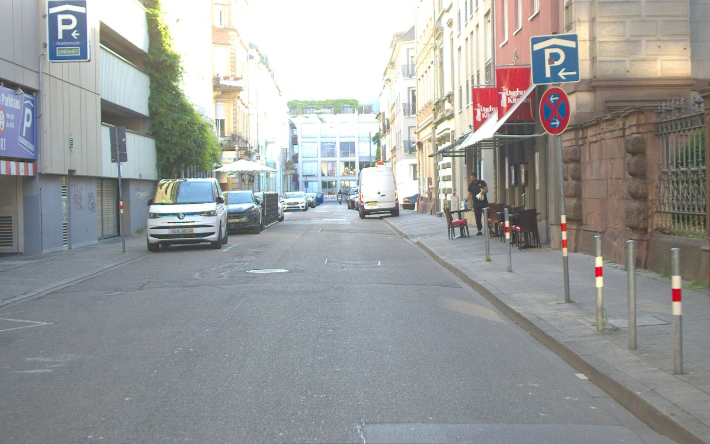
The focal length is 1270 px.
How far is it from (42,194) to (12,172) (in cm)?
91

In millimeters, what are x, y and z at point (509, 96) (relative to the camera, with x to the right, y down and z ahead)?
(4187, -3204, 33844)

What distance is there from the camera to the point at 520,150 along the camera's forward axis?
110 feet

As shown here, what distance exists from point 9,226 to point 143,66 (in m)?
14.8

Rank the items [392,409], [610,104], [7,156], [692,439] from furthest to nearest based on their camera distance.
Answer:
[7,156], [610,104], [392,409], [692,439]

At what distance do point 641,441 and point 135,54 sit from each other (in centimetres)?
4348

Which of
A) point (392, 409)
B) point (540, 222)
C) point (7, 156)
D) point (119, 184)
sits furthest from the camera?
point (119, 184)

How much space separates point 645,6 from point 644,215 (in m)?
6.32

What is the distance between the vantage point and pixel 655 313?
13.7 meters

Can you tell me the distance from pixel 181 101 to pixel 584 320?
37.4 m

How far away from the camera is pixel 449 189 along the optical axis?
60313 mm

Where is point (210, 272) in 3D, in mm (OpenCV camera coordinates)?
(-2569, 979, 22935)

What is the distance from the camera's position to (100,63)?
120 ft

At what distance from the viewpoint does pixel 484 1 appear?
42081 mm

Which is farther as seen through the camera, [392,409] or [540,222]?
[540,222]

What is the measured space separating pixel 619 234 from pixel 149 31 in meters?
28.0

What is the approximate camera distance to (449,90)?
6022 centimetres

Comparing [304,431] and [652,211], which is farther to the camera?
[652,211]

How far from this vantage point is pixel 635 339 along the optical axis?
11799 mm

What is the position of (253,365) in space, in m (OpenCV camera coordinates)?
(-0.83, 1.24, 10.71)

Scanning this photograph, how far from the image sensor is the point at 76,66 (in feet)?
109

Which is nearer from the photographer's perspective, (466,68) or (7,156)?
(7,156)

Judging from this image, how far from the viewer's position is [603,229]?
23.1 meters
